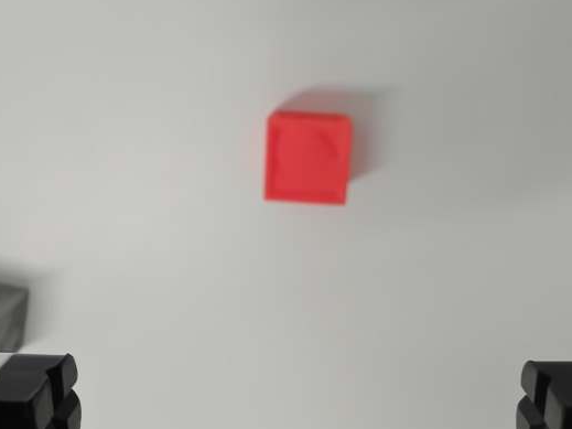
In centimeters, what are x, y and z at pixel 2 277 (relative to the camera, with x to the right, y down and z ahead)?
(-21.8, 4.9, 44.4)

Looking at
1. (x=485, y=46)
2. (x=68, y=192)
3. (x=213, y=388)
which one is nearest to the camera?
(x=485, y=46)

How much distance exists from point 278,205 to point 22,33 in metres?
0.211

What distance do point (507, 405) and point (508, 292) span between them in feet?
0.331

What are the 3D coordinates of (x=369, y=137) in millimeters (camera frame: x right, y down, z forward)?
(61, -56, 402)

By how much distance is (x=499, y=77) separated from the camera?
388mm

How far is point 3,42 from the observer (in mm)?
397

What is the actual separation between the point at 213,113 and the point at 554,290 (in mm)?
293

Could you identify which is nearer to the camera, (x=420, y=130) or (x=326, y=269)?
(x=420, y=130)

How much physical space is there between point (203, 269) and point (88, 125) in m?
0.134

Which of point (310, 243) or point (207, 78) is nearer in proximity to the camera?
point (207, 78)

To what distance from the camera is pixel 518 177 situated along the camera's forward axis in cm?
40.5

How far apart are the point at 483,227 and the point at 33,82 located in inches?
13.42

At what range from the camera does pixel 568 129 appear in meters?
0.394

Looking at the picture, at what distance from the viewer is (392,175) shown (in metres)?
0.409

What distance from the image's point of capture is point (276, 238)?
0.426 meters

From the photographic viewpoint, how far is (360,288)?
1.421 feet

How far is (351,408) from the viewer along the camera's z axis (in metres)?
0.462

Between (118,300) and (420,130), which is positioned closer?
(420,130)

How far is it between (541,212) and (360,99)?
160 mm

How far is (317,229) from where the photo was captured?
0.422 metres

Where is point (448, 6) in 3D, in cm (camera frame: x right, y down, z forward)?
(11.0, -14.1, 37.8)

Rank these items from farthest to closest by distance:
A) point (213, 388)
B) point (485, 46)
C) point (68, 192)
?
point (213, 388)
point (68, 192)
point (485, 46)
